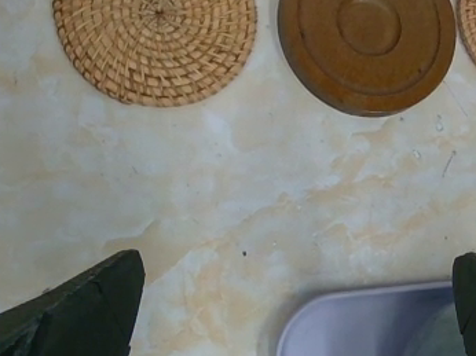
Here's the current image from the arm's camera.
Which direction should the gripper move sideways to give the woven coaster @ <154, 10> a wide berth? right
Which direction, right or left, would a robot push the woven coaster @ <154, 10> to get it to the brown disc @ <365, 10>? right
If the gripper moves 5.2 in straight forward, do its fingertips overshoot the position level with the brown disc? no
